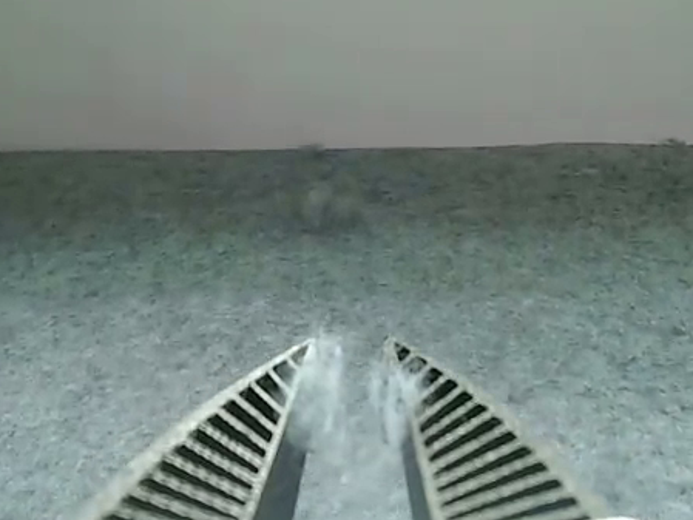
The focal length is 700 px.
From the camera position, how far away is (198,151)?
0.492m

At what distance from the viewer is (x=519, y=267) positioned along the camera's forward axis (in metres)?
0.369

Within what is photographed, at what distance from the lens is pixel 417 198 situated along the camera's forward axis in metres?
0.431

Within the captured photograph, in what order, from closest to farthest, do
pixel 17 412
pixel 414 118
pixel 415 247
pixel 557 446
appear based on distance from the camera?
pixel 557 446
pixel 17 412
pixel 415 247
pixel 414 118

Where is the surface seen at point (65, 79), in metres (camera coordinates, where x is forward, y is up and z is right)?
(0.461, 0.119, -0.185)

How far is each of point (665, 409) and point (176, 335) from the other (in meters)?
0.220

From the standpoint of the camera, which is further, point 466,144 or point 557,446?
point 466,144

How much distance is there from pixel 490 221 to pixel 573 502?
0.324 metres

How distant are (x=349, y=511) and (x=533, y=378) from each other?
102 millimetres

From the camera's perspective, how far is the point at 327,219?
414mm

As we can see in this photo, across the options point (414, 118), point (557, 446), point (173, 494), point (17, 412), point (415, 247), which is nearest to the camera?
point (173, 494)

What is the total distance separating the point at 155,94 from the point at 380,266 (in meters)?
0.206

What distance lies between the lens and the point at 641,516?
0.815 ft

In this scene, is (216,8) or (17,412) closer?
(17,412)

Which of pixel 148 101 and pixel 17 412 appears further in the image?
pixel 148 101

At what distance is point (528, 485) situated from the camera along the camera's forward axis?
95mm

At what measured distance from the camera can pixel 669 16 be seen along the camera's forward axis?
42.4cm

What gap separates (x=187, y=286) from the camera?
0.369 metres

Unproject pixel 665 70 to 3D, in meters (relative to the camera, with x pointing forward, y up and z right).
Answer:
(0.445, 0.123, 0.206)

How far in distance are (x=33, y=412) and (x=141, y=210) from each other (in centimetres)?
16.3

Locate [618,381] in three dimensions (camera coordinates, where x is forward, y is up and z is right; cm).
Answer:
(30.1, -5.3, 11.7)

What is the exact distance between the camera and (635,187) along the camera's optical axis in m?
0.431

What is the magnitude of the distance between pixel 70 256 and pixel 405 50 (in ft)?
0.782
